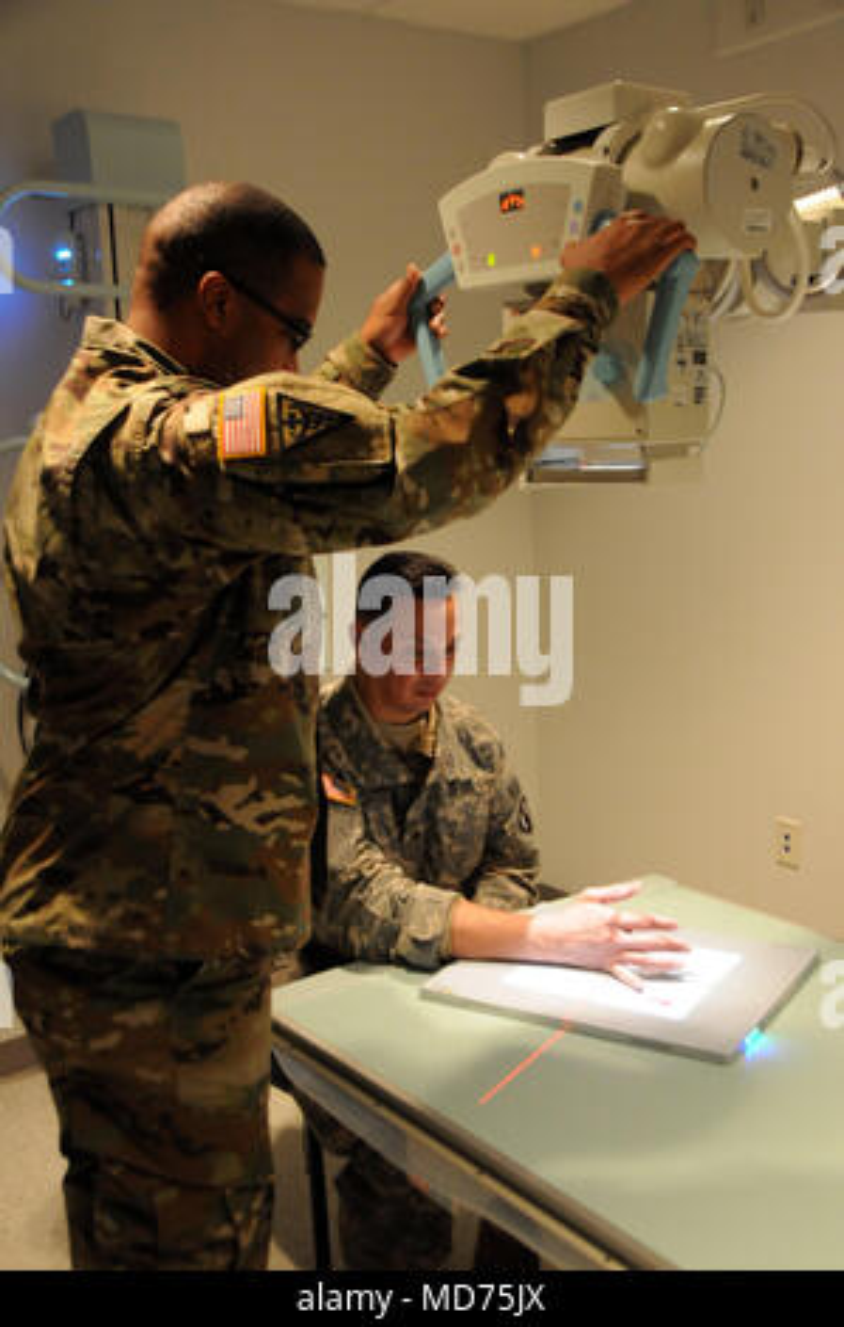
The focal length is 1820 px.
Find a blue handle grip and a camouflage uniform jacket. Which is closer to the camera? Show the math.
Blue handle grip: at (664, 328), depth ≈ 224.8 cm
Camouflage uniform jacket: at (416, 831), depth ≈ 302.1 cm
Depths: 224.8 < 302.1
Answer: blue handle grip
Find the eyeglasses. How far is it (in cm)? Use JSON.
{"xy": [275, 311], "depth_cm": 216.7}
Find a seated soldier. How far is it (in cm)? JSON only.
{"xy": [433, 873], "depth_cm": 304.6}
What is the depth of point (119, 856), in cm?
214.2
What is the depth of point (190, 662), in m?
2.144
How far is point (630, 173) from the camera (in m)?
2.205
